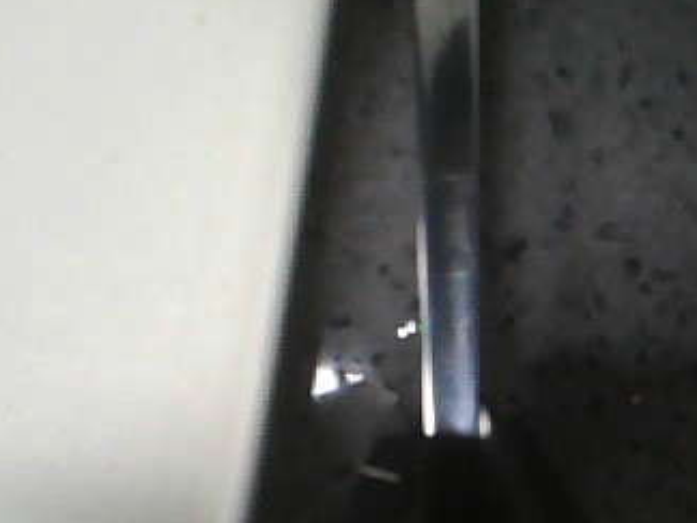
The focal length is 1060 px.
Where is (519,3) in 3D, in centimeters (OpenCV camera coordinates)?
(2.0, -3.0, 12.2)

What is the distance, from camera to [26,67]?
0.429 ft

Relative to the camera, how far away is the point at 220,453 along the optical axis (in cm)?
12.9

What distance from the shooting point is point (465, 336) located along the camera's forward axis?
0.125m

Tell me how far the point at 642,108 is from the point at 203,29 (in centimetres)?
5.3

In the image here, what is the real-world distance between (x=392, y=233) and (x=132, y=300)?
3.2cm

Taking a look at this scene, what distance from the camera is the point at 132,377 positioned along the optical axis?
0.431 ft

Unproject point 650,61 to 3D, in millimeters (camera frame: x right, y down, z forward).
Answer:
(35, -23, 121)

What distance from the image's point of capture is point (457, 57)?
0.405 ft

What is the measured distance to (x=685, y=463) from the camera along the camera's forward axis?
0.406 ft

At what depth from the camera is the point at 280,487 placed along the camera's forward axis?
0.131m

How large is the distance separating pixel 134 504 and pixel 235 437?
16mm

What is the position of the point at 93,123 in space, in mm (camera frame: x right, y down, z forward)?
(-30, -17, 130)

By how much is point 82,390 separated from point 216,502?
21mm

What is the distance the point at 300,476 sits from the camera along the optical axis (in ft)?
0.429

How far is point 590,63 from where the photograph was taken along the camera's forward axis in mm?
122

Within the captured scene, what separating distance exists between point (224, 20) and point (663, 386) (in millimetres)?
68
